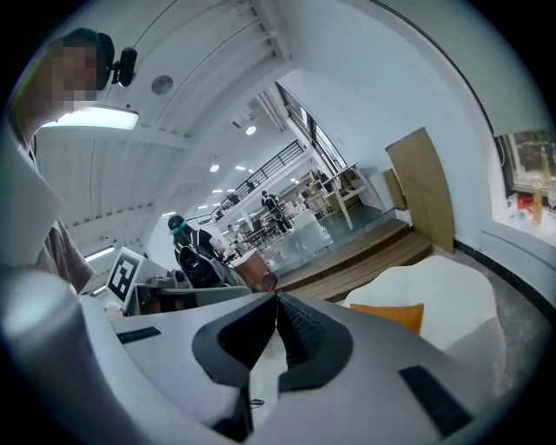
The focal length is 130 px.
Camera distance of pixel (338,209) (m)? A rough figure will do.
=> Approx. 2.6 m.
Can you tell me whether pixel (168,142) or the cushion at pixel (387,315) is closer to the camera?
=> The cushion at pixel (387,315).
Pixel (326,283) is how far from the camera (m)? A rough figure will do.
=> Approx. 1.3 m.
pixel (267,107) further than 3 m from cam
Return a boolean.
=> True
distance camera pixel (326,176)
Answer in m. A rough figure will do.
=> Approx. 5.4 m.
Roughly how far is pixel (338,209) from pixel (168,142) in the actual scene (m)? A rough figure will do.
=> Approx. 3.2 m.
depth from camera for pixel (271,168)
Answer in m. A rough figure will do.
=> Approx. 6.5 m.
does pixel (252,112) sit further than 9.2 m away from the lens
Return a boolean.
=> False
